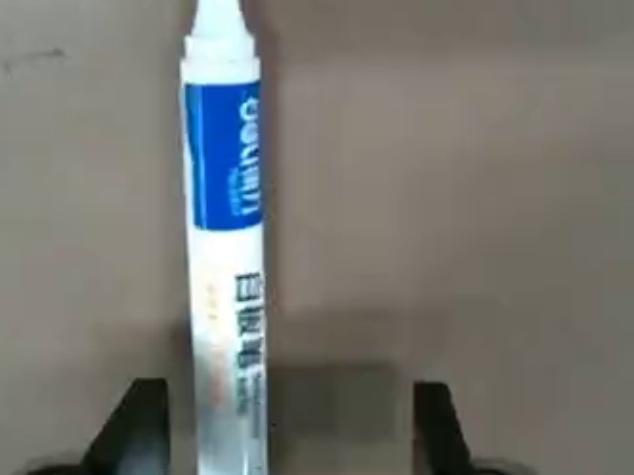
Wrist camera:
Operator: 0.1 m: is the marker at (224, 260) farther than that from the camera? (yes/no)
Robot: yes
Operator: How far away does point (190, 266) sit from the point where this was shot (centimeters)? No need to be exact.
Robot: 15 cm
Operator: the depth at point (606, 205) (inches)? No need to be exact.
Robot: 6 in
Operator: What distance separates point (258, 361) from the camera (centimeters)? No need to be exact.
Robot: 15 cm
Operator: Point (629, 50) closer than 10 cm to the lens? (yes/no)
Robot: no
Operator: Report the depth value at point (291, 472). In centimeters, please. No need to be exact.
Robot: 18 cm
